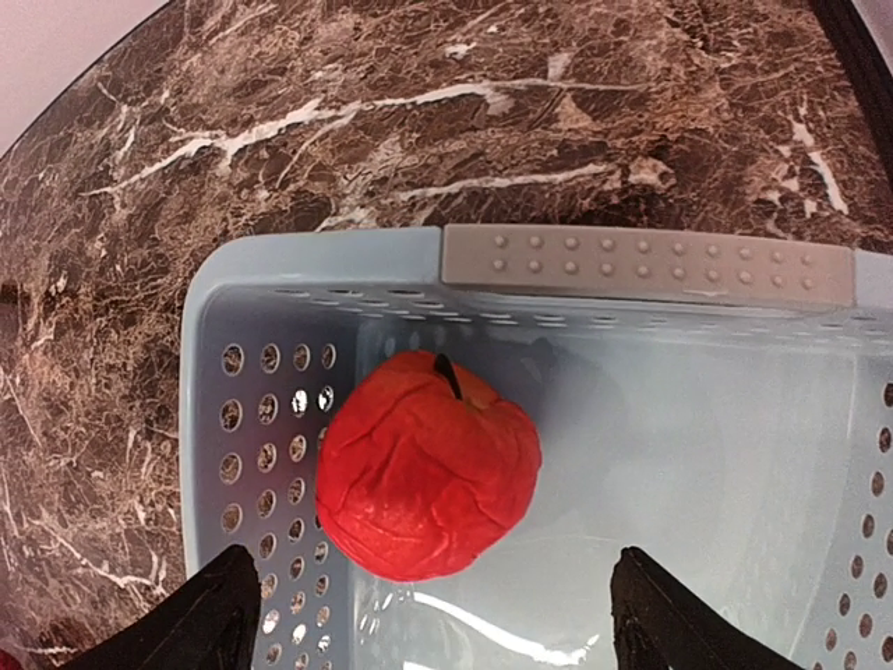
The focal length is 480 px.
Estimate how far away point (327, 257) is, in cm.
9.4
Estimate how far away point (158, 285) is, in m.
0.222
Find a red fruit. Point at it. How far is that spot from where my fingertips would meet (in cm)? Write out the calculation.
Where the fingertips would meet: at (435, 578), depth ~ 9.4 cm
Red fruit: at (429, 459), depth ~ 10.9 cm
Ahead = object depth - fingertip depth = 10.9 - 9.4 = 1.5 cm
Right of the fingertips ~ -0.2 cm
Down from the fingertips ~ -2.3 cm
Distance = sqrt(ahead**2 + right**2 + down**2) = sqrt(1.5**2 + (-0.2)**2 + (-2.3)**2) = 2.8 cm
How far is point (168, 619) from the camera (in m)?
0.061
